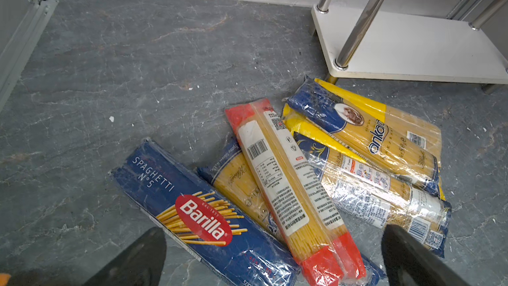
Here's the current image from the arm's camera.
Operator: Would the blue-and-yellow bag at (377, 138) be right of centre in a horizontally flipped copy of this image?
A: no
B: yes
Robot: A
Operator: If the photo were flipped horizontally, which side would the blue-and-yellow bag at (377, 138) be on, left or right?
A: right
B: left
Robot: B
